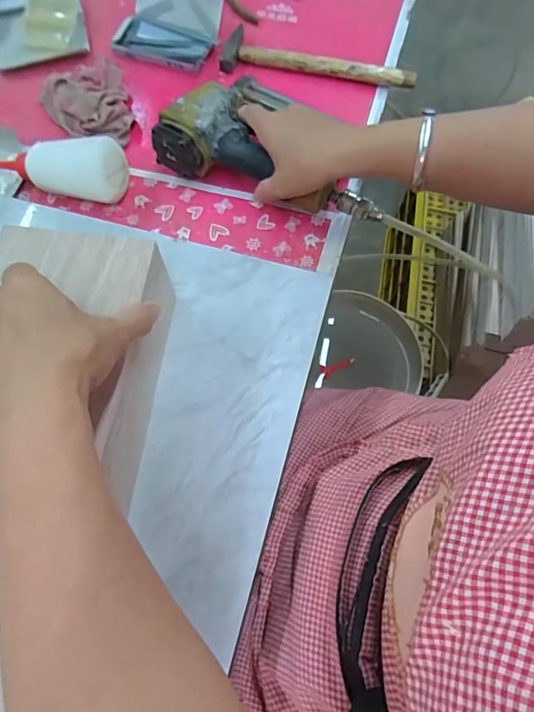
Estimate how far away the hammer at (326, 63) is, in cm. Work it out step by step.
Opposite edges: (220, 56), (416, 73)
True size parallel to the image plane ≈ 25.2 cm
Size in pixels = sqrt((416 - 220)^2 + (73 - 56)^2) = 197 px
Focal length ≈ 440 px
Depth = focal length * true size / size in pixels = 440 * 25.2 / 197 = 56.3 cm
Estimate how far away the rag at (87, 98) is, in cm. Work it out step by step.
Opposite edges: (39, 101), (131, 101)
True size parallel to the image plane ≈ 11.3 cm
Size in pixels = 131 - 39 = 92 px
Depth = focal length * true size / size in pixels = 440 * 11.3 / 92 = 54.0 cm
